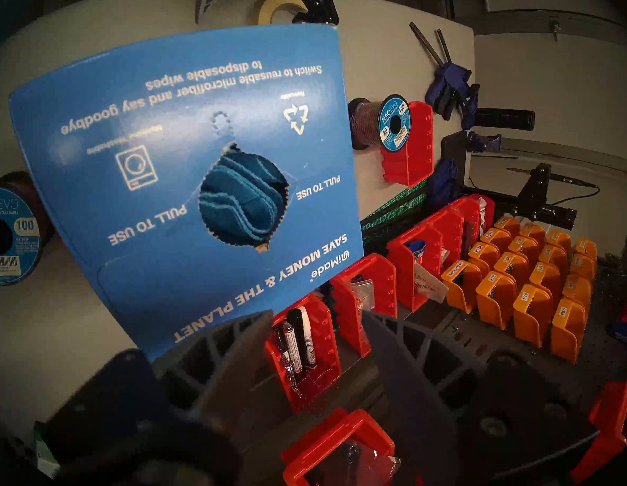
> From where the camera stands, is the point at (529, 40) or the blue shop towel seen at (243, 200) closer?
blue shop towel seen at (243, 200)
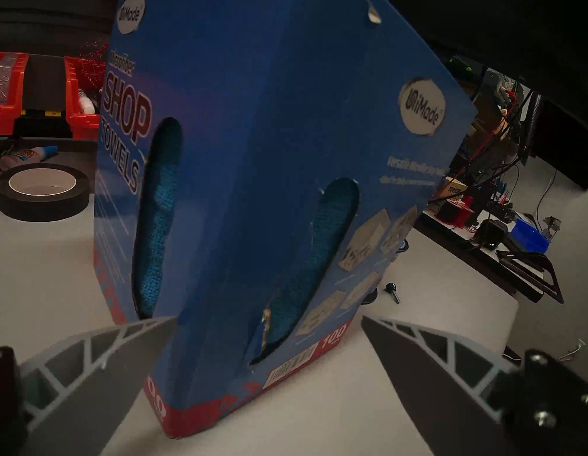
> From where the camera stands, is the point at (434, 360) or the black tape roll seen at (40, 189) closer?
point at (434, 360)
